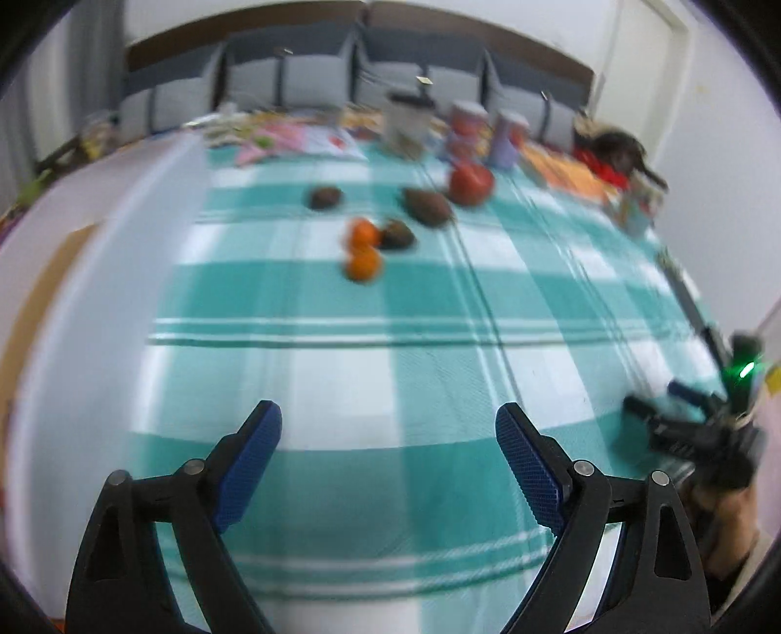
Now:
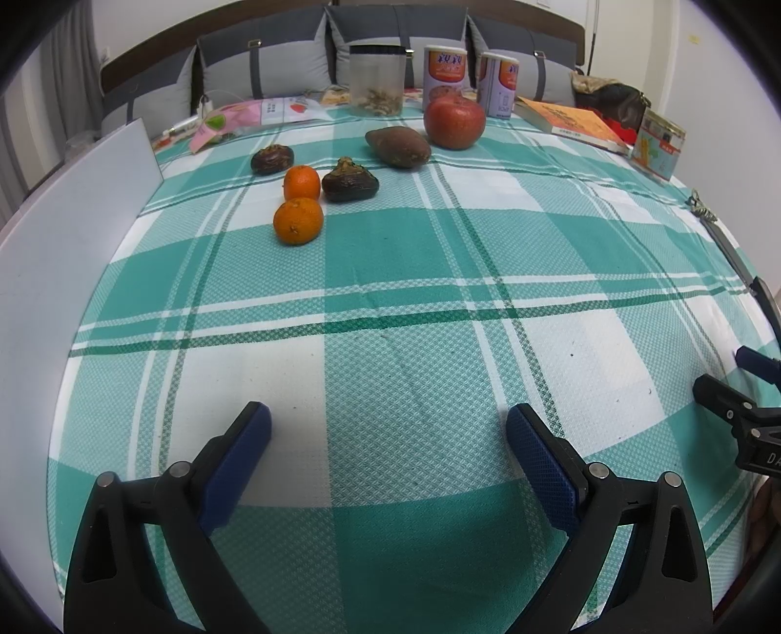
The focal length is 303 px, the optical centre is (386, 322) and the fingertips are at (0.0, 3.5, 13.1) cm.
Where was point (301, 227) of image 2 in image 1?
[368, 271]
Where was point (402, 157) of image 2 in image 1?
[432, 218]
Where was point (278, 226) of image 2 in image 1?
[352, 268]
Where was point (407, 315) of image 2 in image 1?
[439, 340]
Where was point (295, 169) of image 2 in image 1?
[360, 222]
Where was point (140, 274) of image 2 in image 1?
[222, 283]
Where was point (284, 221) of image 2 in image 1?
[357, 265]
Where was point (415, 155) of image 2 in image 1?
[441, 218]
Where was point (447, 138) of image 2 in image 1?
[464, 200]
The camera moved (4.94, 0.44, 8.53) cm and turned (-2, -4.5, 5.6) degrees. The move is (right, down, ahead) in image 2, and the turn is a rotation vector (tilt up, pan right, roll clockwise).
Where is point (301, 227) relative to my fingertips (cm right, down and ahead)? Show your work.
In image 1: (368, 271)
Lens distortion: small
Without the rotation = (368, 271) rotated by (2, 4.5, -5.6) degrees = (386, 261)
Disparity in x = 386 - 301 = 85 px
Pixels from centre = 386 - 386 = 0 px
Depth = (focal length * move right - pixels from centre * move ahead) / disparity = (303 * 4.94 - 0 * 8.53) / 85 = (1496.82 - 0) / 85 = 1496.82 / 85 = 17.6 cm
Right of the camera: about -5.3 cm
Down from the camera: about -5.9 cm
From the fingertips = (right, down, depth) - fingertips = (-5.3, -5.9, 17.6) - (0.0, 3.5, 13.1) = (-5.3, -9.4, 4.5) cm
Would closing now pinch that exact spot? no
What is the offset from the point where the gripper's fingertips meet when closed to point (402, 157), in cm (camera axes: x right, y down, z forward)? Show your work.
In image 1: (432, 218)
Lens distortion: significant, but it mostly cancels in the depth
Without the rotation = (432, 218) rotated by (2, 4.5, -5.6) degrees = (446, 199)
Disparity in x = 446 - 402 = 44 px
Pixels from centre = 446 - 386 = 60 px
Depth = (focal length * move right - pixels from centre * move ahead) / disparity = (303 * 4.94 - 60 * 8.53) / 44 = (1496.82 - 511.8) / 44 = 985.02 / 44 = 22.4 cm
Right of the camera: about 1.3 cm
Down from the camera: about -13.7 cm
From the fingertips = (right, down, depth) - fingertips = (1.3, -13.7, 22.4) - (0.0, 3.5, 13.1) = (1.3, -17.2, 9.3) cm
Would closing now pinch that exact spot? no
